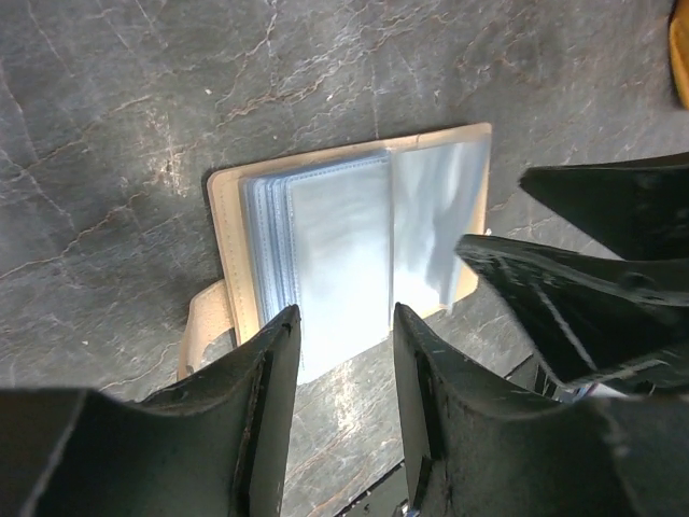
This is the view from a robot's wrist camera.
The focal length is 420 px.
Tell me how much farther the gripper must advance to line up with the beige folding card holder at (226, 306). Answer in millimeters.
Close to 13 mm.
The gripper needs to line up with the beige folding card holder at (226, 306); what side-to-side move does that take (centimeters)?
4.7 cm to the left.
